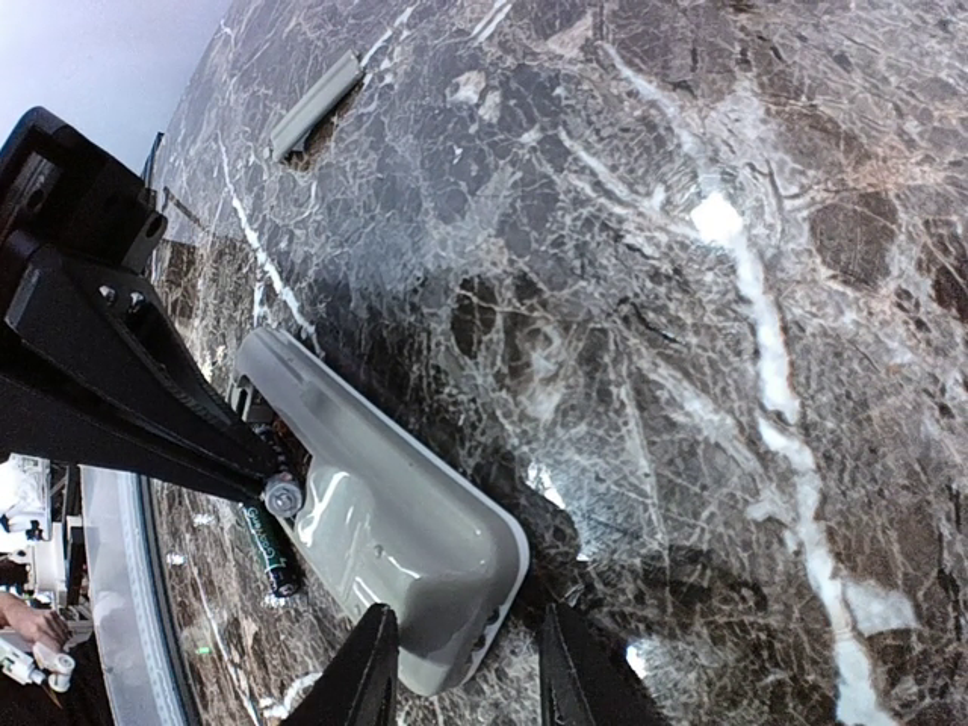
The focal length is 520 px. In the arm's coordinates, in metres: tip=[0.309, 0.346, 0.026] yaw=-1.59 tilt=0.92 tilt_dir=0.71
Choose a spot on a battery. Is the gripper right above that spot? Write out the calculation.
Battery: at (277, 558)
Where the gripper would land: (472, 626)
Error right in the picture ≈ -0.100 m
Error up in the picture ≈ -0.002 m
Picture right, in the arm's axes = (cos(yaw), sin(yaw)) = (cos(-1.59), sin(-1.59)) = (-0.019, -1.000)
Picture up, in the arm's axes = (-sin(yaw), cos(yaw)) = (1.000, -0.019)
Move = error right × picture right + error up × picture up = -0.100 × (-0.019, -1.000) + (-0.002) × (1.000, -0.019) = (0.000, 0.100) m
New position = tip + move = (0.309, 0.346) + (0.000, 0.100) = (0.309, 0.446) m
Distance to move = √(0.000² + 0.100²) = 0.100 m
Lined up (within 0.02 m)? 0.100 ≥ 0.02, so no
